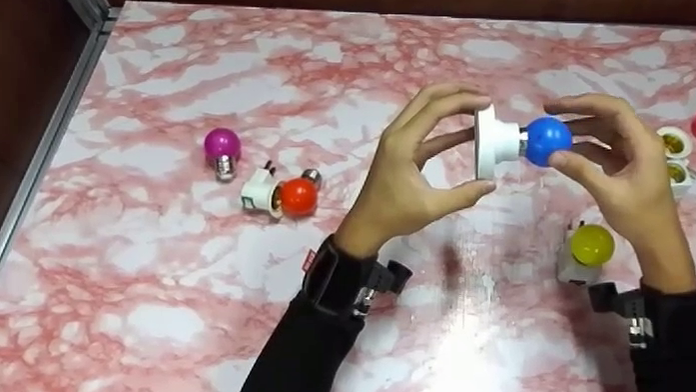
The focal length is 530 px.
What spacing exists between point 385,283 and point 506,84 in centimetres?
38.3

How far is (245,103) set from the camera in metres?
0.747

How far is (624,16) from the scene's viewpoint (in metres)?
0.759

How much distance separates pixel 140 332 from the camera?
616mm

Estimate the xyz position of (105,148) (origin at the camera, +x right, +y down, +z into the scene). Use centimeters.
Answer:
(-31.4, -6.4, 73.8)

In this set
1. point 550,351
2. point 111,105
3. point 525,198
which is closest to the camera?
point 550,351

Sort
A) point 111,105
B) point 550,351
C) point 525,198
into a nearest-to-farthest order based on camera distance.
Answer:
point 550,351 < point 525,198 < point 111,105

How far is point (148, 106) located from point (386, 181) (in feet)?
1.504

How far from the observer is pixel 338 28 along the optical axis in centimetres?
79.3

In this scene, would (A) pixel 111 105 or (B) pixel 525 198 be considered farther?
(A) pixel 111 105

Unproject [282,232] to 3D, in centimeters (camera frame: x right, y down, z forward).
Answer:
(-7.7, 4.3, 65.2)

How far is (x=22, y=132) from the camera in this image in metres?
0.810

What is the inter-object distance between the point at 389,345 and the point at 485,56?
0.433 m

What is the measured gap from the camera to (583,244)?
52.2 cm

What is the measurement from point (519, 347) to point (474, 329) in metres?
0.052

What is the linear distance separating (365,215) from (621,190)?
0.691 ft

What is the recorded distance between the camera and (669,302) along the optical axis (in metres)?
0.411

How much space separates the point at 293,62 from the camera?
0.773 metres

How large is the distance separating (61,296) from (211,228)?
0.571 ft

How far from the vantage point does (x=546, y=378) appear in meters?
0.539

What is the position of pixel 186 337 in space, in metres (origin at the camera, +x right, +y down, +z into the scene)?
(-0.174, 0.153, 0.608)

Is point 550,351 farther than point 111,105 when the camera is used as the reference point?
No
